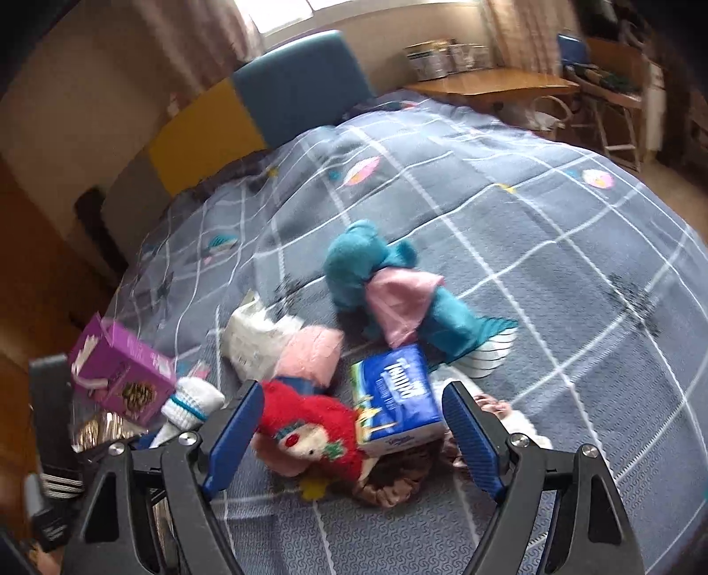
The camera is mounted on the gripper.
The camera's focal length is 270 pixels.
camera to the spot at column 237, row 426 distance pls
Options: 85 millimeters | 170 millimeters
85 millimeters
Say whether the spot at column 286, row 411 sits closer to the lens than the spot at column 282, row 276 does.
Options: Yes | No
Yes
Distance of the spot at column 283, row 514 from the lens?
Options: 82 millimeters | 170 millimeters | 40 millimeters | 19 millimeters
170 millimeters
